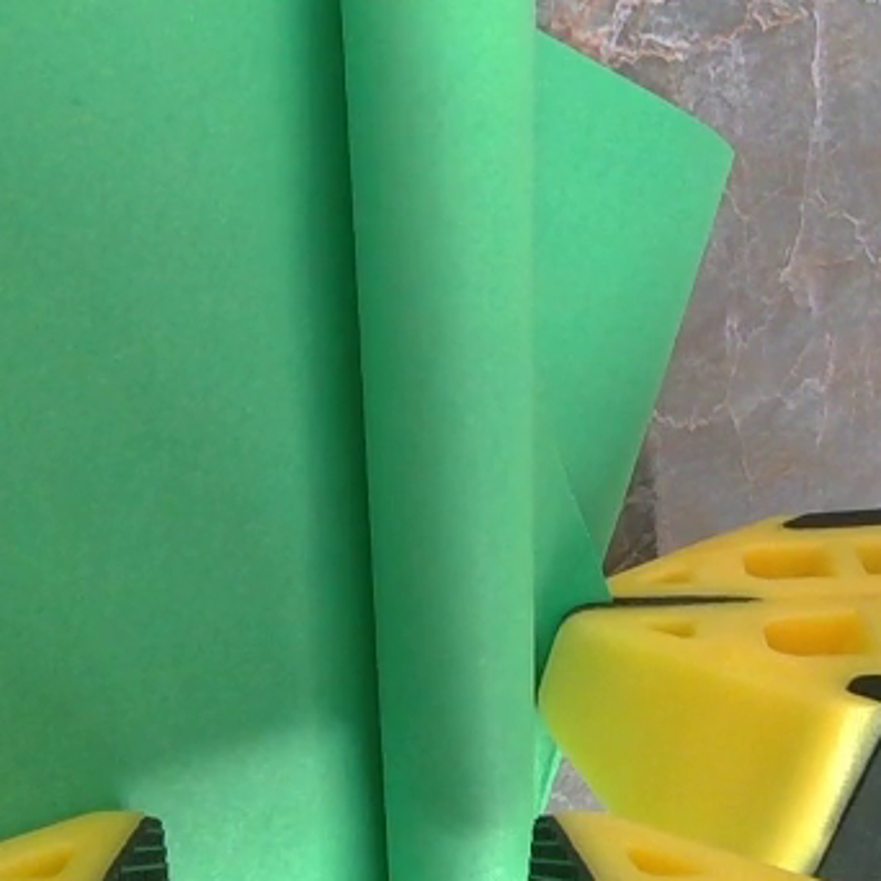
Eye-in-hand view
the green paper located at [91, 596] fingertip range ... 3.4 centimetres
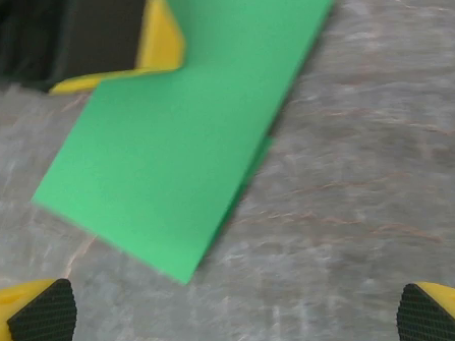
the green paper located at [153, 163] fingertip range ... 12.8 centimetres
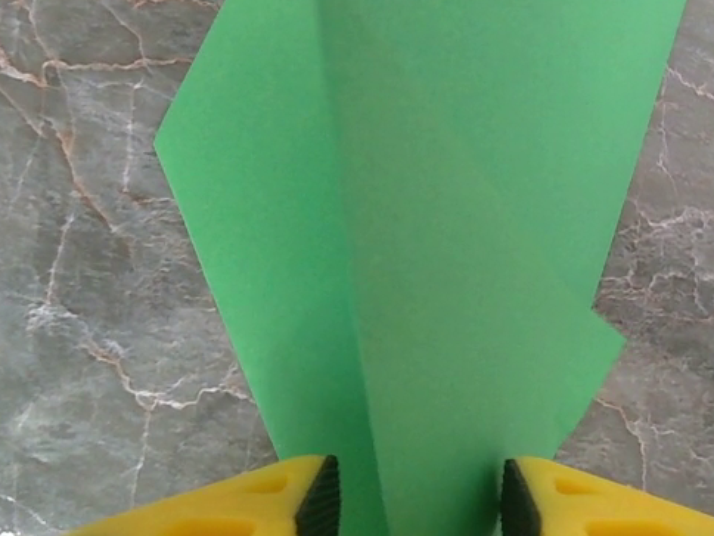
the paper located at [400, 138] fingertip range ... 6.7 centimetres
